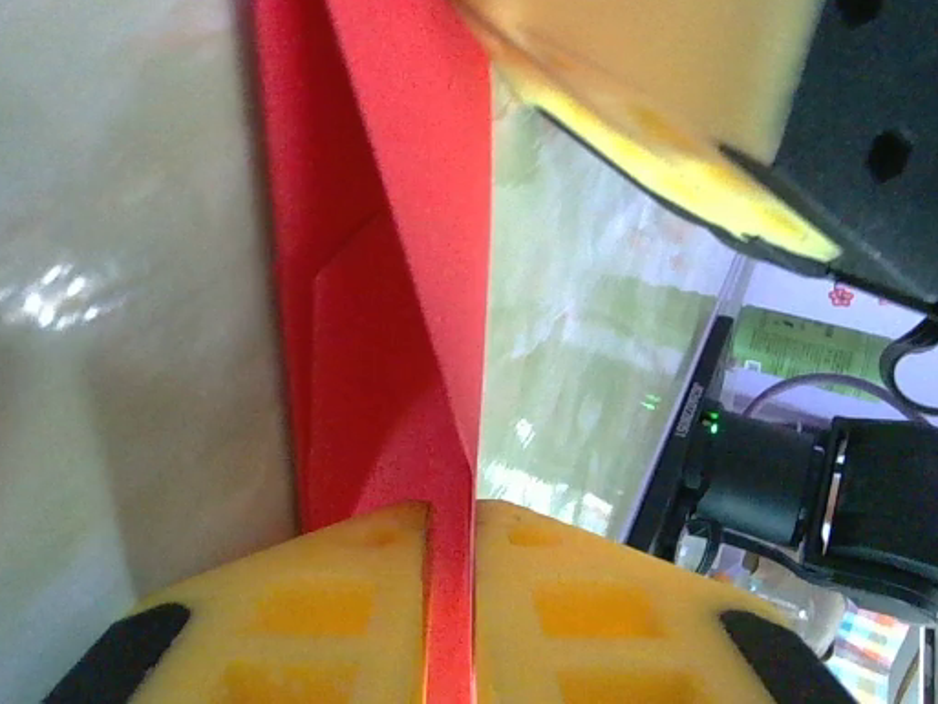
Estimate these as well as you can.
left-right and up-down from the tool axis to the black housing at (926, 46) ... right 0.049 m, up 0.056 m
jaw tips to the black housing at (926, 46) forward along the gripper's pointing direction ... 0.007 m
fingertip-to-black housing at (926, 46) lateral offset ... right 0.049 m
